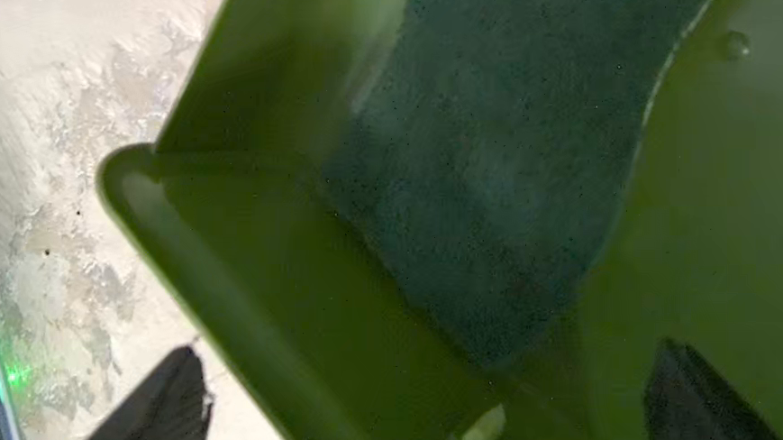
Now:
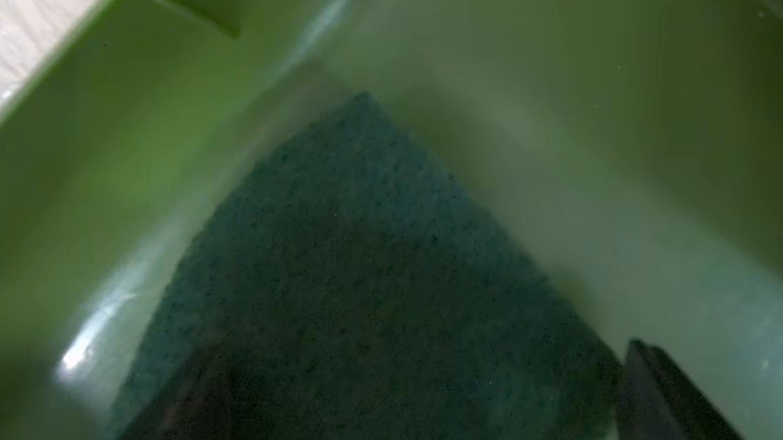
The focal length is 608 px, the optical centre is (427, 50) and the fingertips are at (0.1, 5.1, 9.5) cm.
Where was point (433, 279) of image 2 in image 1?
out of view
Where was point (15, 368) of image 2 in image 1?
[342, 47]
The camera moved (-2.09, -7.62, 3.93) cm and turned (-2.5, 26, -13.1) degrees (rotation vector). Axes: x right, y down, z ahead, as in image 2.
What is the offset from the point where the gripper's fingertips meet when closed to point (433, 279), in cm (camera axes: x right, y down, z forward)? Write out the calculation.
Same point in image 1: out of view, so can't triangulate
Estimated depth ≈ 10.7 cm
Right of the camera ≈ 0.1 cm
Down from the camera ≈ 3.8 cm
From the fingertips = (right, down, depth) − fingertips = (0.1, 3.8, 10.7) − (0.1, 5.1, 9.5) = (0.0, -1.3, 1.2) cm
If I closed now, would that point be between the fingertips? no
